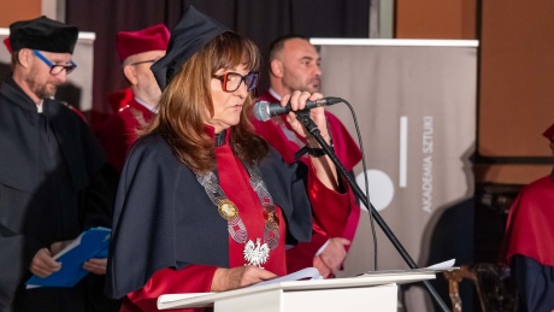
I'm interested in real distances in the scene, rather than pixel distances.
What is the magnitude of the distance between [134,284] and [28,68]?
6.91 ft

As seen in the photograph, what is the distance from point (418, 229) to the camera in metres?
6.10

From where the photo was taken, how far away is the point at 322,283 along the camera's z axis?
7.13 ft

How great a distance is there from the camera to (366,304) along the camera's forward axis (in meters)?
2.33

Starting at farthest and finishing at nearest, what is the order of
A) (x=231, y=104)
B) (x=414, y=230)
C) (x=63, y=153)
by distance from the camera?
1. (x=414, y=230)
2. (x=63, y=153)
3. (x=231, y=104)

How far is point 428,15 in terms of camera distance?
7.07m

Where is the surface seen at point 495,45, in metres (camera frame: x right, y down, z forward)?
(1.37, -0.70, 7.05)

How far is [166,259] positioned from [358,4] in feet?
14.8

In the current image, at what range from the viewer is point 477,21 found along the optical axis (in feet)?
23.1

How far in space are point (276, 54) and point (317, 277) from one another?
134 inches

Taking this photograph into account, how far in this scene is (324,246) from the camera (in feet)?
17.1

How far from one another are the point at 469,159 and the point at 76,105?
2124 mm

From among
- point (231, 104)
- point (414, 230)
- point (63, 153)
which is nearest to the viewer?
point (231, 104)

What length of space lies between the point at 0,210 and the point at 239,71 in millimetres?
1831

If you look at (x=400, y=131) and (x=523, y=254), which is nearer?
(x=523, y=254)

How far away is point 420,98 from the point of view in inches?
242

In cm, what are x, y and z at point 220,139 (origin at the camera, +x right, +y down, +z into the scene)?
(-14, -4, 289)

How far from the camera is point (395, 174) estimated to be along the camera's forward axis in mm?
6105

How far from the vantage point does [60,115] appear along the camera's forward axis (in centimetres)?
461

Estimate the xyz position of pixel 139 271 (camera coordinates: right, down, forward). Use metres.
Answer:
(-0.32, 0.27, 2.62)

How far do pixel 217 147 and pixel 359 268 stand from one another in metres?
3.32

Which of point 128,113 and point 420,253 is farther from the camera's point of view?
point 420,253

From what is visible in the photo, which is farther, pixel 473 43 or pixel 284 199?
pixel 473 43
